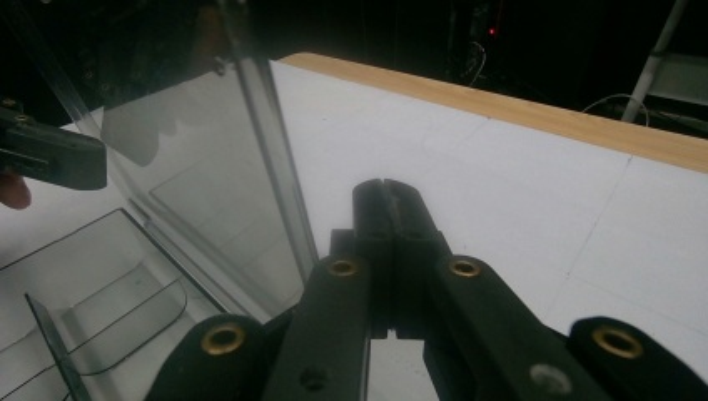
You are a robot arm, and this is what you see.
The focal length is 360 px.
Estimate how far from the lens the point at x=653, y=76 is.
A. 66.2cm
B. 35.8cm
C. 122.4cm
C
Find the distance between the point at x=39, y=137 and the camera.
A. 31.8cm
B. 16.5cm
B
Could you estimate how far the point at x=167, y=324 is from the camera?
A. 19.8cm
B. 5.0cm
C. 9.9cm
A
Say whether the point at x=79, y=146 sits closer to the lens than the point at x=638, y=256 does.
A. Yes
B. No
A
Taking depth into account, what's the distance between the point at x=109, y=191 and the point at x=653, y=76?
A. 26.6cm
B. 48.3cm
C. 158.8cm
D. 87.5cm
C
